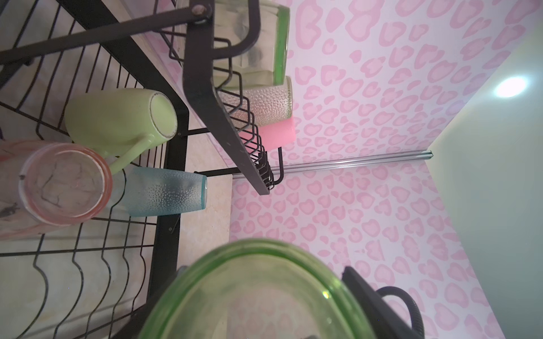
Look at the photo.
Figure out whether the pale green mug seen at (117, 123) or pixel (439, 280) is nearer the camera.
Going with the pale green mug seen at (117, 123).
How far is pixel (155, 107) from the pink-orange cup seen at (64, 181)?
Straight line: 12.1cm.
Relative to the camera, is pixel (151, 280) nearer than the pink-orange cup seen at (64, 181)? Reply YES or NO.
NO
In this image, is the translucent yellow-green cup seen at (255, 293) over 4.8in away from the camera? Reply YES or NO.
NO
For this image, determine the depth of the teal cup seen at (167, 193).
The teal cup seen at (167, 193) sits about 30.4cm away.
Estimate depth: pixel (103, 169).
I'd estimate 18.1cm.
